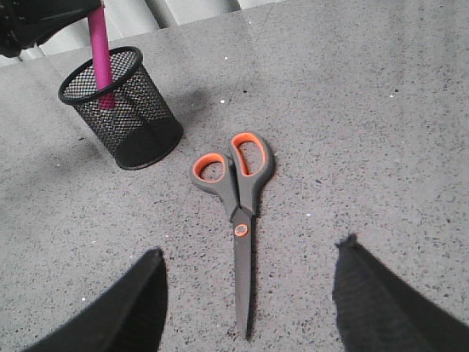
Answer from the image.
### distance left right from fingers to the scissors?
left 0.9 cm

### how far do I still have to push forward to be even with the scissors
roughly 22.7 cm

